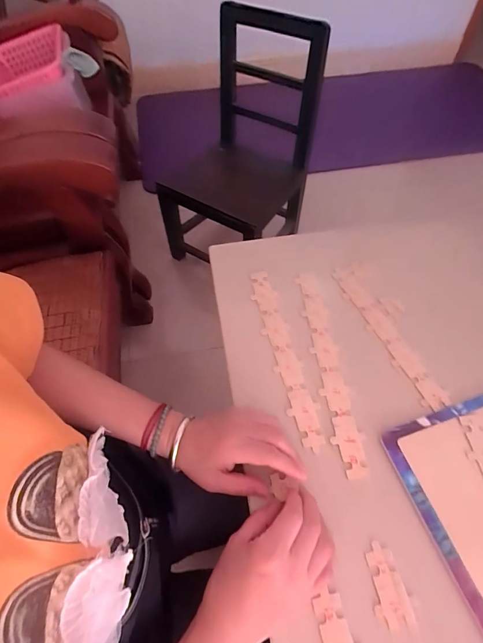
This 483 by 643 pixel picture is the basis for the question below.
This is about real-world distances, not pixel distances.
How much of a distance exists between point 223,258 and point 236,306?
0.095 metres

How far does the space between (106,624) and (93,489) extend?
0.080 meters

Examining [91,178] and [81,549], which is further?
[91,178]

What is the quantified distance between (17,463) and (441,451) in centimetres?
38.2

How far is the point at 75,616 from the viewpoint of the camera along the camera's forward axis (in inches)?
8.12

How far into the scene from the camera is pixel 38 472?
235 millimetres

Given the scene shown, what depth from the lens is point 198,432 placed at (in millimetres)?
366

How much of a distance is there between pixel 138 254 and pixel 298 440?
4.055 ft

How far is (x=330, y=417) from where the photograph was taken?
39.5 centimetres

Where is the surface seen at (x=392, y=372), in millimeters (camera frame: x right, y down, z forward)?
(180, 61, 425)

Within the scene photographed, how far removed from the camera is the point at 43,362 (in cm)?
35.6

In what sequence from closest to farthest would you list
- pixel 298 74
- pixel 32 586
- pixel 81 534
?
pixel 32 586, pixel 81 534, pixel 298 74

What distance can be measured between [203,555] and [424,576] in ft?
0.944

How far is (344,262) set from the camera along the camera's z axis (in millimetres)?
515

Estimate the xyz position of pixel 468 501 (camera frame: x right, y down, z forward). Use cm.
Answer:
(22.1, 17.5, 34.5)

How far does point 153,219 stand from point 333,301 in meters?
1.055

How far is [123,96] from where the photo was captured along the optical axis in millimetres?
1319

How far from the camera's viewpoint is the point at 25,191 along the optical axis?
2.202ft

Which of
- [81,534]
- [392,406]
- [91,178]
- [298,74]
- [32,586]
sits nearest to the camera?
[32,586]

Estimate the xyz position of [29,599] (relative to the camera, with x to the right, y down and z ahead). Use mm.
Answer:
(-122, 160, 204)

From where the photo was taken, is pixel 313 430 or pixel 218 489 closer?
pixel 218 489

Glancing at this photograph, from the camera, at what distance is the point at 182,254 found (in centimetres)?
116.9

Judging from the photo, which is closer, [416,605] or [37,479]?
[37,479]
